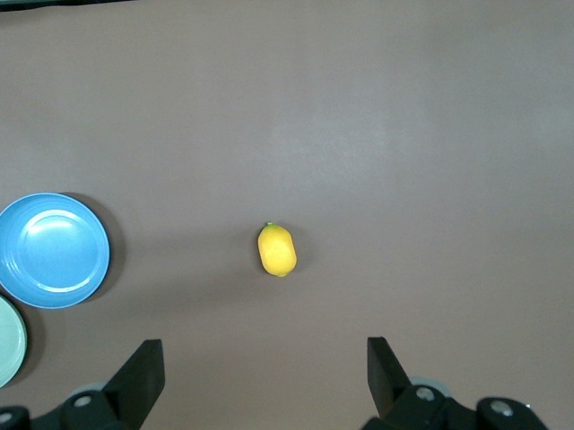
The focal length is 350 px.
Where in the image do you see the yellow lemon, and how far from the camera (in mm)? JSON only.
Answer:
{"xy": [277, 249], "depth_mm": 550}

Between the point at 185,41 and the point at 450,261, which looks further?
the point at 450,261

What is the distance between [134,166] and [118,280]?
0.203m

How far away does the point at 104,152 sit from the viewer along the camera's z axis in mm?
590

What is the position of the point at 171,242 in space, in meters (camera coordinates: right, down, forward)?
(-0.205, 0.045, 0.606)

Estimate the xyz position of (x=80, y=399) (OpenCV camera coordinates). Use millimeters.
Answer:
(-62, 55, 102)

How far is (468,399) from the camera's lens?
2.109 ft

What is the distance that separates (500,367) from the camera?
2.099 ft

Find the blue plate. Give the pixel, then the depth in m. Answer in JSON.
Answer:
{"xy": [53, 251], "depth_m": 0.589}

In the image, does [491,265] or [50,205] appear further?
[491,265]

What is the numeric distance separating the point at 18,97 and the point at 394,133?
0.641 meters

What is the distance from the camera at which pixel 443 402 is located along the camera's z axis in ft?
0.331

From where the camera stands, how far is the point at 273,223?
608mm

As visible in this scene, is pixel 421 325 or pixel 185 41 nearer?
pixel 185 41

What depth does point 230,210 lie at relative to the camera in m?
0.604

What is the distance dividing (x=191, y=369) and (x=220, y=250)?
0.740 feet

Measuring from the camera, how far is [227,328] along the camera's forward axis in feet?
2.036

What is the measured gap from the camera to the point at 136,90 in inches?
22.98

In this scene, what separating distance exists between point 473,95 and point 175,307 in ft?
2.106
